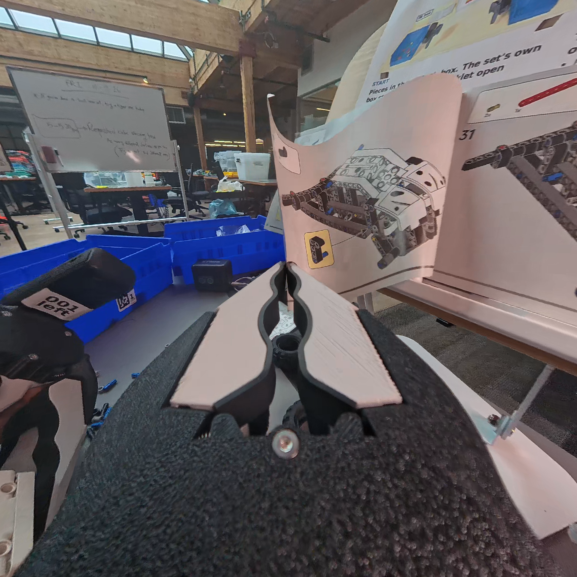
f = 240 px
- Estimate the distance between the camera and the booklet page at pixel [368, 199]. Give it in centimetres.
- Approximately 16.4 cm.
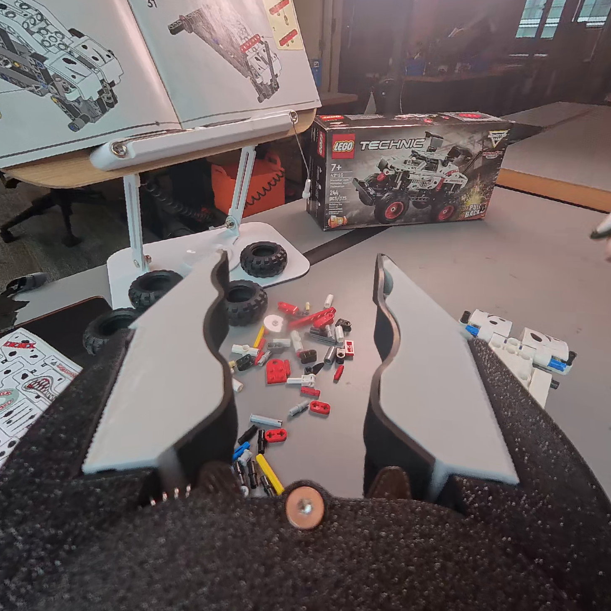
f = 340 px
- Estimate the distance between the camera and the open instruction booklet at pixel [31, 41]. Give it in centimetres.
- Approximately 20.8 cm.
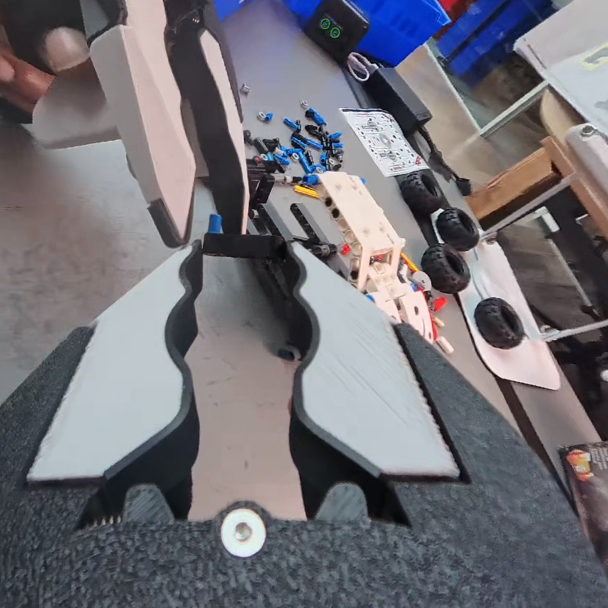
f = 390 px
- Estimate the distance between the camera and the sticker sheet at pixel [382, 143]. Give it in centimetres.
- Approximately 51.7 cm.
